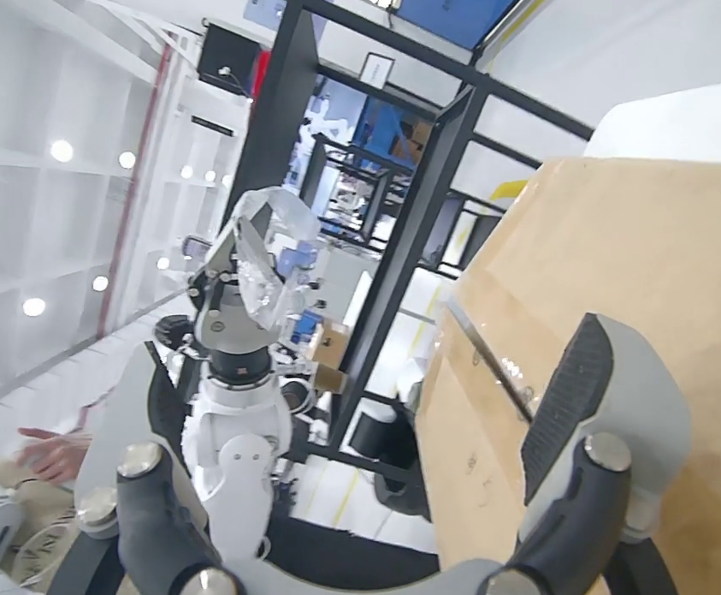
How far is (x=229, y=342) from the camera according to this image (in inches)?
15.10

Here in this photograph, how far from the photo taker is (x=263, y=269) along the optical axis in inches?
13.08

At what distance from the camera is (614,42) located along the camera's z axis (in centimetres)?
172.0

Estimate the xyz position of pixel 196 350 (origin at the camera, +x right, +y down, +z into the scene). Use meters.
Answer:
(-0.158, 0.055, 0.399)

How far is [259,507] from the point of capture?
17.01 inches

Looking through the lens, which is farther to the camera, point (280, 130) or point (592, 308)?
point (280, 130)

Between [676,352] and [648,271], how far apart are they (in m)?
0.037

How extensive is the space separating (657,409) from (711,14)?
1.797 meters

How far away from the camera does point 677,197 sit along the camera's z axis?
0.145 meters

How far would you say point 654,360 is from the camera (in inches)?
3.24

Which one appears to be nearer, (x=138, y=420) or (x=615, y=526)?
(x=615, y=526)

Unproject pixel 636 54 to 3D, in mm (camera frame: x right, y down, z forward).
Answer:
(1091, -958, 1531)

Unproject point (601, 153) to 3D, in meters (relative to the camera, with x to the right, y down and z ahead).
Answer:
(0.312, -0.183, 0.515)

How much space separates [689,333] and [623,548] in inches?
2.76

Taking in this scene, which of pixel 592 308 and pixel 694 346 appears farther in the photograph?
pixel 592 308

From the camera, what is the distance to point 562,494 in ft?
0.231

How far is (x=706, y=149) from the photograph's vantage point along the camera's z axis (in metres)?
0.347

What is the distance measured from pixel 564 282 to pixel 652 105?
39.8cm

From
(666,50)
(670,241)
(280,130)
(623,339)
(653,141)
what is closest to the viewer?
(623,339)

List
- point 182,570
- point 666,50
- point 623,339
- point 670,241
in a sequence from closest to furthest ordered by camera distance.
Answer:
1. point 182,570
2. point 623,339
3. point 670,241
4. point 666,50

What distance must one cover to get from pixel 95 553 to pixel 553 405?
95 mm

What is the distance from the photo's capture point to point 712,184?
0.132 m

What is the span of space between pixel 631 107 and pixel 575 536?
0.575m
